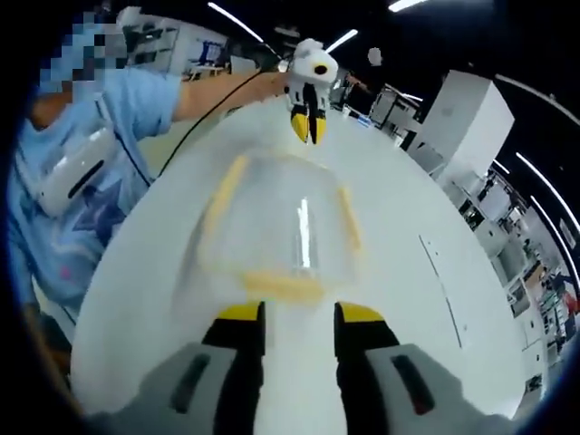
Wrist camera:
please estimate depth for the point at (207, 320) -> The point at (207, 320) lies at roughly 151 mm from the camera.
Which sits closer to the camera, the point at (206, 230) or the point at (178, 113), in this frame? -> Looking at the point at (206, 230) and the point at (178, 113), the camera sits closer to the point at (206, 230).
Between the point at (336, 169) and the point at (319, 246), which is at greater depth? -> Of the point at (336, 169) and the point at (319, 246), the camera is farther from the point at (336, 169).
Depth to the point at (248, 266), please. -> From where the picture was taken, the point at (248, 266) is about 212 mm away.
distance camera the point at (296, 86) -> The point at (296, 86) appears at a camera distance of 278 mm.
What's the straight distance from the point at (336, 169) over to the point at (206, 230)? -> Measured point to point, the point at (336, 169) and the point at (206, 230) are 383 mm apart.
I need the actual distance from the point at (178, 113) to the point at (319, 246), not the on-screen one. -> The direct distance between the point at (178, 113) and the point at (319, 246) works out to 372 mm.
